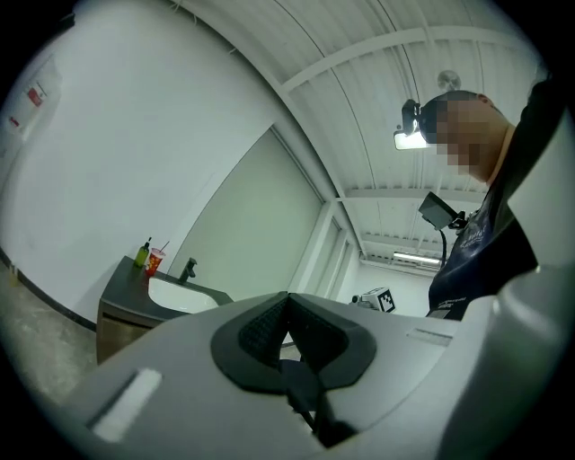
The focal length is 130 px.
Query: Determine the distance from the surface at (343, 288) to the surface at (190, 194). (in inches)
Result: 154.9 in
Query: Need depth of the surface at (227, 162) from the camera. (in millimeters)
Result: 1001 mm
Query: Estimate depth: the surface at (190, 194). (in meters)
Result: 0.834 m
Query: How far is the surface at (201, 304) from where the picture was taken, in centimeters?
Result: 65.9 cm
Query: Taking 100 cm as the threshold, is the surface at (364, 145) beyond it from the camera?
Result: yes
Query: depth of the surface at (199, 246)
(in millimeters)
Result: 1037 mm
